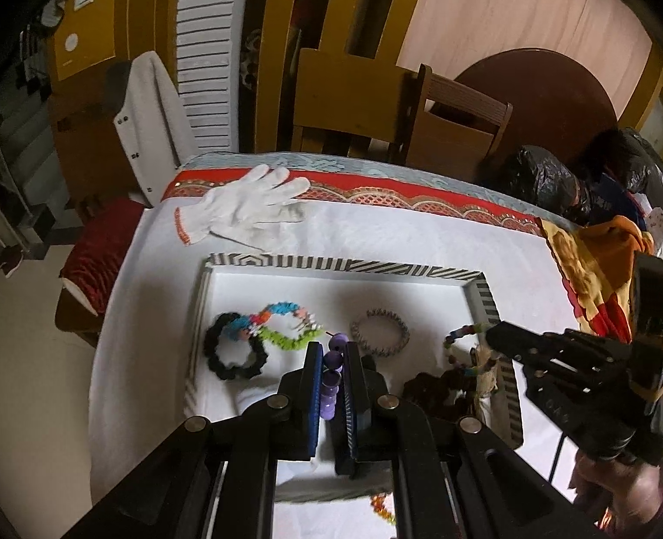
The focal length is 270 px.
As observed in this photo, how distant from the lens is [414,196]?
0.433 m

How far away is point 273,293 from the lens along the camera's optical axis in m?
0.280

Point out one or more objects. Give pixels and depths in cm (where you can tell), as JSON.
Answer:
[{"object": "bright braided bracelet", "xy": [286, 324]}, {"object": "brown scrunchie", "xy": [434, 387], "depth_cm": 23.2}, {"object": "white glove", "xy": [247, 207], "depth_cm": 33.5}, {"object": "black ring", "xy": [234, 351]}, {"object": "white tray", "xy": [334, 264], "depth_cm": 28.3}, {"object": "purple bead bracelet", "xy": [331, 374]}]

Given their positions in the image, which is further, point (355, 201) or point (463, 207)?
point (463, 207)

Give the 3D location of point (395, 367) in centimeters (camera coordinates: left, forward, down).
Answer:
(-6.6, 25.8, 10.1)

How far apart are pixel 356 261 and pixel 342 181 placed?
193 mm

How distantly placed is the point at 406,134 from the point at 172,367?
0.847 meters

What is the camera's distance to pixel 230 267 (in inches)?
10.73

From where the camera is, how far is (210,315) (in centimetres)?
24.9

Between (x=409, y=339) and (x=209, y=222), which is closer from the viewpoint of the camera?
(x=409, y=339)

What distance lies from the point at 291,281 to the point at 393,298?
0.389ft

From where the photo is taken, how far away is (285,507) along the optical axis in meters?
0.163

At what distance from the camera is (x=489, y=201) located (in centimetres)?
50.0

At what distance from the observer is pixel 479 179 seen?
88.7 centimetres

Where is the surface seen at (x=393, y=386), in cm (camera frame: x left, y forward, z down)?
(-6.2, 24.5, 11.7)

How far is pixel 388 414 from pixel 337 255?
0.268 metres

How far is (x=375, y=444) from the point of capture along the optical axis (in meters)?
0.060

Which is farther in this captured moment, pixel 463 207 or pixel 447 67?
pixel 447 67
